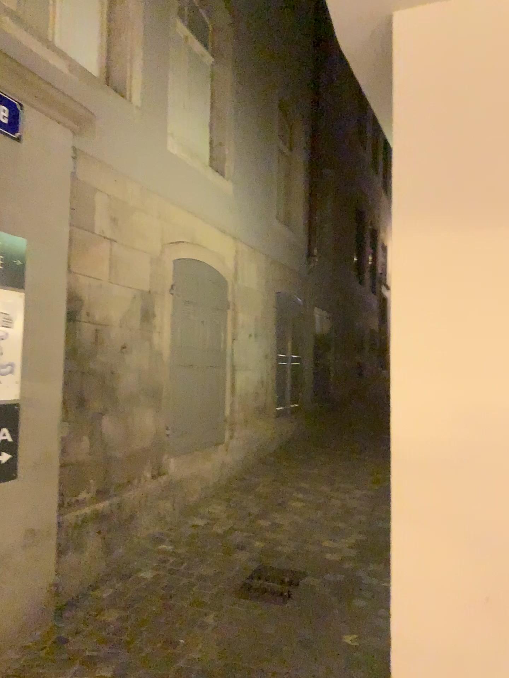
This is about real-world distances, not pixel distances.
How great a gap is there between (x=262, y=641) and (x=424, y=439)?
158 centimetres

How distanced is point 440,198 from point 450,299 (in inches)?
16.3

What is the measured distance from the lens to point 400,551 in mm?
2240

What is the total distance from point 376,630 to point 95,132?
137 inches

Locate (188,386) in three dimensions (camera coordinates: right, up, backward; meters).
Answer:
(-0.57, -0.48, -4.97)

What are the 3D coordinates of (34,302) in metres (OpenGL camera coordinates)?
(-1.19, 0.16, -3.09)

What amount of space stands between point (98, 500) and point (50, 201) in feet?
6.39

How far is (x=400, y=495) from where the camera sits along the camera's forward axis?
7.37ft

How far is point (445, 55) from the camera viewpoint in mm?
2322

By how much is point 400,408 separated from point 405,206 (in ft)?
2.73

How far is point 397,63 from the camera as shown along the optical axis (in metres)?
2.45

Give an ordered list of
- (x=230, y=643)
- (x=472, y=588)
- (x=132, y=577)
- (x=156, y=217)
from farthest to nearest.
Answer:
(x=156, y=217), (x=132, y=577), (x=230, y=643), (x=472, y=588)

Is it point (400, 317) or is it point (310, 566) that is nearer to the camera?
point (400, 317)

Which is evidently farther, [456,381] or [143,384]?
[143,384]

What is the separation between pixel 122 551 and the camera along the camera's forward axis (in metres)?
4.00

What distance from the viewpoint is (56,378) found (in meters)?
3.26

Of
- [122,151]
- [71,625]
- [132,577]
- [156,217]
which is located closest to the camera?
[71,625]

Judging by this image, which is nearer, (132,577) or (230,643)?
(230,643)

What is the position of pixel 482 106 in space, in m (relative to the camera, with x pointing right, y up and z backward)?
(0.90, 0.89, -2.24)

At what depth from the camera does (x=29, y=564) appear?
3080 mm

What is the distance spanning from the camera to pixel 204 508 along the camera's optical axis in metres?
4.97

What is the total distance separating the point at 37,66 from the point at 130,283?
1570mm

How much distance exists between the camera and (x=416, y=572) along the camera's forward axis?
7.26 ft
